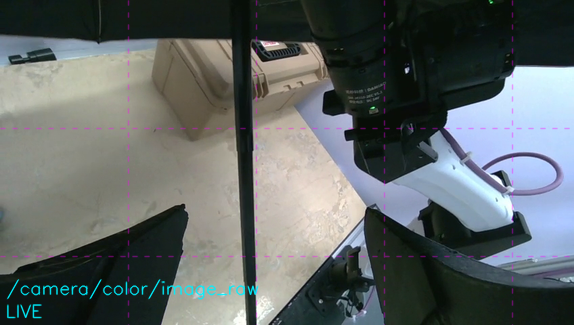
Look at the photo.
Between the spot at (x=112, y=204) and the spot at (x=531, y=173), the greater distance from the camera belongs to the spot at (x=531, y=173).
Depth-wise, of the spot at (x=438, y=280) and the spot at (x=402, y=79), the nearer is the spot at (x=438, y=280).
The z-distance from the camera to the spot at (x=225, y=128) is 73.3 cm.
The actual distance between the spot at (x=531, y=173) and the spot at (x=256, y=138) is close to 65.6 cm.
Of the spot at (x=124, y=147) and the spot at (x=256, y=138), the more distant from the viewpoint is the spot at (x=256, y=138).
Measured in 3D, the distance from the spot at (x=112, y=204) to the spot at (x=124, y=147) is 12.5 cm.
